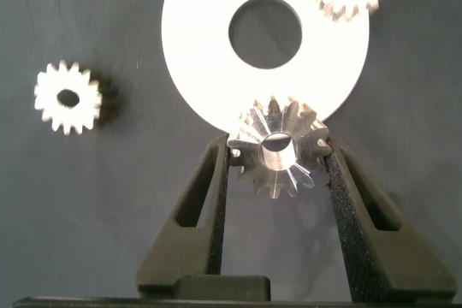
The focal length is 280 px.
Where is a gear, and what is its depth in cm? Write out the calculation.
Location: (75, 115)
Endpoints: (35, 91), (100, 104)
Apparent size = √((100 − 35)² + (104 − 91)²) = 66 px
Real size ≈ 4.0 cm
Depth = focal length × real size ÷ apparent size = 280 × 4.0 ÷ 66 = 17.0 cm
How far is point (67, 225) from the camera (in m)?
0.214
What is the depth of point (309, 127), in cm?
11.0
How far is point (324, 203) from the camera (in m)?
0.216
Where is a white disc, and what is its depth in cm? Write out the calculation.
Location: (220, 84)
Endpoints: (168, 66), (362, 66)
Apparent size = 362 − 168 = 194 px
Real size ≈ 13.4 cm
Depth = focal length × real size ÷ apparent size = 280 × 13.4 ÷ 194 = 19.3 cm
